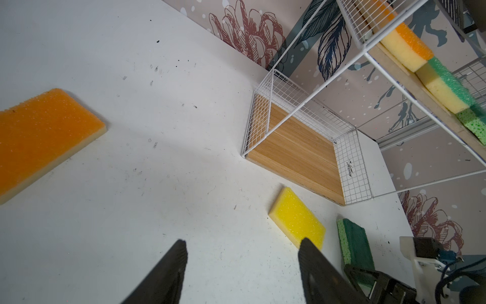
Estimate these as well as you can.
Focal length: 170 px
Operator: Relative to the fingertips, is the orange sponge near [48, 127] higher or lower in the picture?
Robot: Higher
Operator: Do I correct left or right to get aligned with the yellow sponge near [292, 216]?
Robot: Right
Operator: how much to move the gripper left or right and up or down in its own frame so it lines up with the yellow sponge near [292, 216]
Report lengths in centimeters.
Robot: 9.7 cm right; 16.1 cm down
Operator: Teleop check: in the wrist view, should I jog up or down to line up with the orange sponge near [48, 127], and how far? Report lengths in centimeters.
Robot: 2.1 cm up
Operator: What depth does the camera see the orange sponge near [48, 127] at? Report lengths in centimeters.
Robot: 19.4 cm
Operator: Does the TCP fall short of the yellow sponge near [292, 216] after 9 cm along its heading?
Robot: Yes
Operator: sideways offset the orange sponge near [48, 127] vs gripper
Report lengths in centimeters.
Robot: 21.8 cm left
